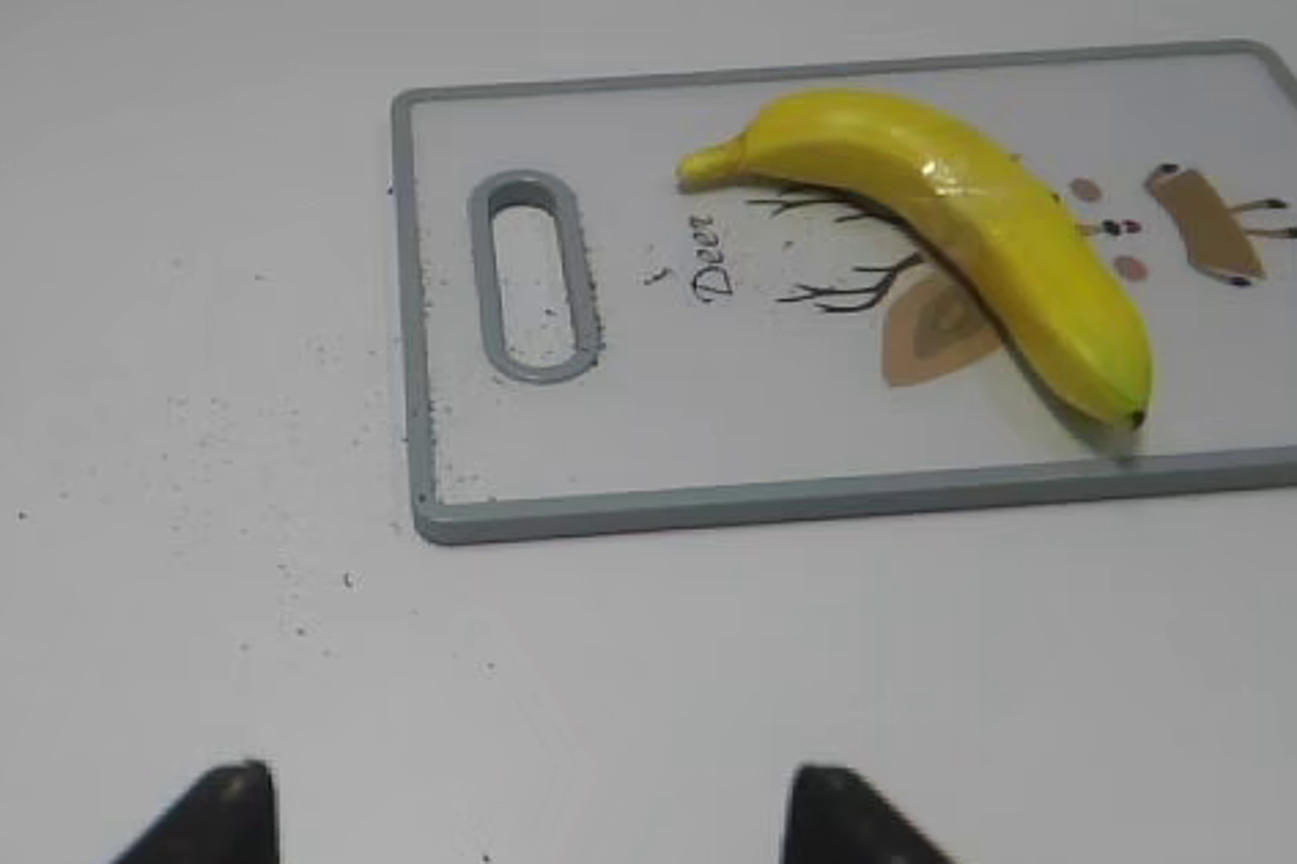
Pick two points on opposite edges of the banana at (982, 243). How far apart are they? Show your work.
Actual size ≈ 15.8 cm
Endpoints: (758, 116), (1146, 337)
Apparent size = √((1146 - 758)² + (337 - 116)²) = 447 px
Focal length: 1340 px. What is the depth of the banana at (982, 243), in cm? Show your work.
Depth = focal length × actual size / apparent size = 1340 × 15.8 / 447 = 47.4 cm
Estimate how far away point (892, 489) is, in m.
0.413
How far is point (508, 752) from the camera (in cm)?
36.8
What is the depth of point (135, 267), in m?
0.501
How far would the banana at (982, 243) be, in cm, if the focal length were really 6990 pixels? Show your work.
Depth = focal length × actual size / apparent size = 6990 × 15.8 / 447 = 247.1 cm
